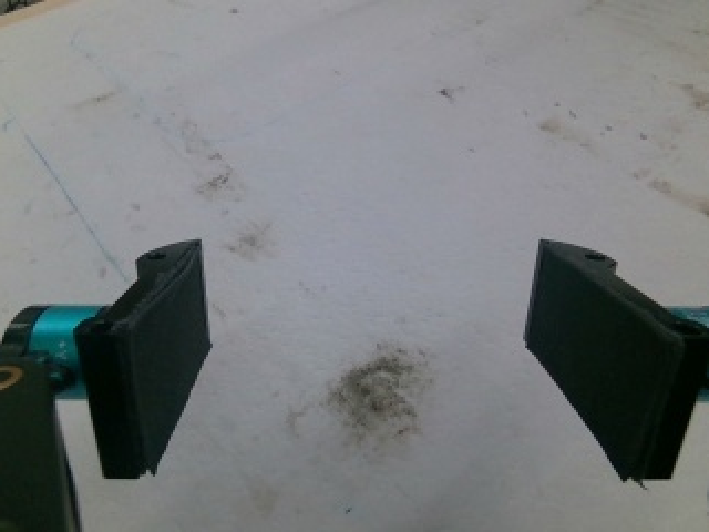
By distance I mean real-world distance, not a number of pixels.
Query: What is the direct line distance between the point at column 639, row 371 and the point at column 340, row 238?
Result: 11.7 centimetres
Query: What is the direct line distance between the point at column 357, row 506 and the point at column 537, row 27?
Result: 26.5 centimetres
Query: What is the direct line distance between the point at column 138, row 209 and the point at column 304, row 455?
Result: 12.1 centimetres
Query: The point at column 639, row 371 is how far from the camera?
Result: 7.7 centimetres
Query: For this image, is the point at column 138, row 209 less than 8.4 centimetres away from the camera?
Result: no
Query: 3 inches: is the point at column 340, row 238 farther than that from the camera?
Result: yes
